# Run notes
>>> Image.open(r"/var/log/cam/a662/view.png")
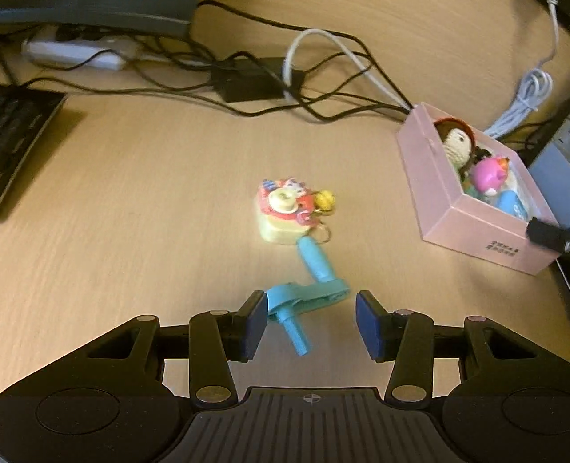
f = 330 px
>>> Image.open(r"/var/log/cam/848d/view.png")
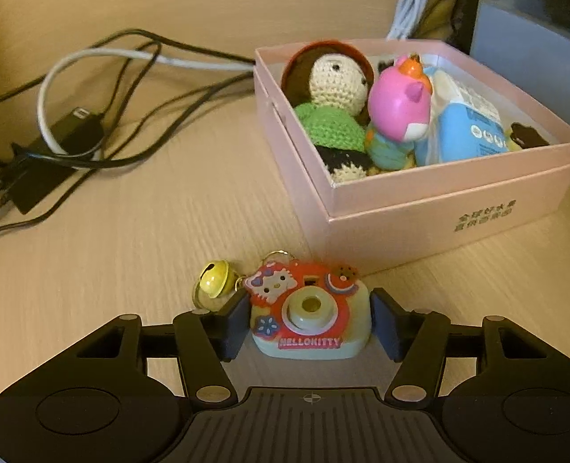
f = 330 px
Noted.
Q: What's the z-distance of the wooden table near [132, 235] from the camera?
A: roughly 0.213 m
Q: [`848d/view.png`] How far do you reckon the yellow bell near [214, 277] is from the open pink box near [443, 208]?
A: roughly 0.121 m
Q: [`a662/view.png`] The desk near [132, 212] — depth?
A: roughly 0.239 m
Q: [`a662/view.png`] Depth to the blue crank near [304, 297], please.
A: roughly 0.215 m
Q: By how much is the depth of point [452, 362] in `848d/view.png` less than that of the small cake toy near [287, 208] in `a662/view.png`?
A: 0.125 m
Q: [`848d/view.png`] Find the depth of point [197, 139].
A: roughly 0.288 m
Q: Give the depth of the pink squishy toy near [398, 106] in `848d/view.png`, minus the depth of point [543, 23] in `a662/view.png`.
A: -0.163 m
